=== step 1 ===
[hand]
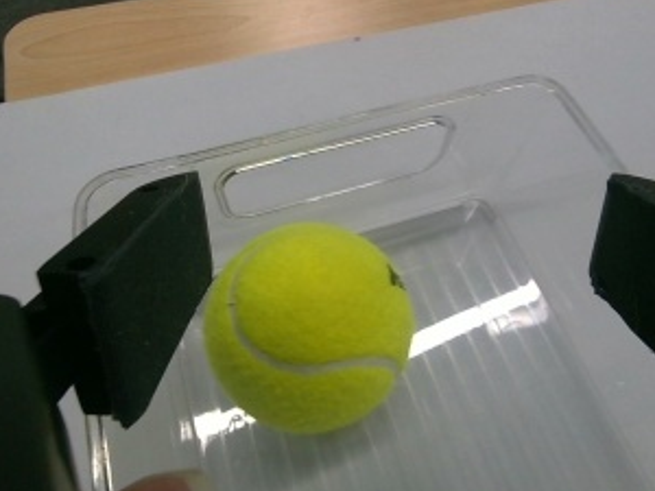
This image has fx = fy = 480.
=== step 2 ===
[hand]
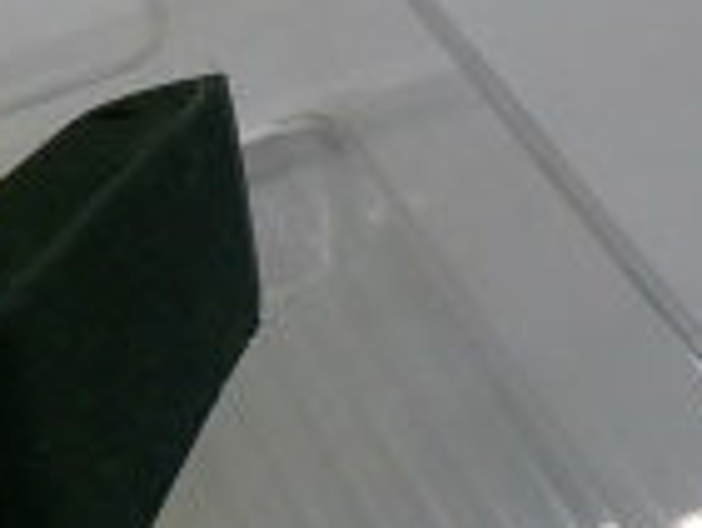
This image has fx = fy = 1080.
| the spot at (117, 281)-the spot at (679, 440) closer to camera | spot at (117, 281) |
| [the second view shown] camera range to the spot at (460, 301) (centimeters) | 24.5 |
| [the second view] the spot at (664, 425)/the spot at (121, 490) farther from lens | spot at (664, 425) |
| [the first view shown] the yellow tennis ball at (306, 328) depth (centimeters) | 12.8 |
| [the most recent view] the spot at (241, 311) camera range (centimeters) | 10.3 |
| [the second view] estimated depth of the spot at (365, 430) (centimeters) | 22.8 |
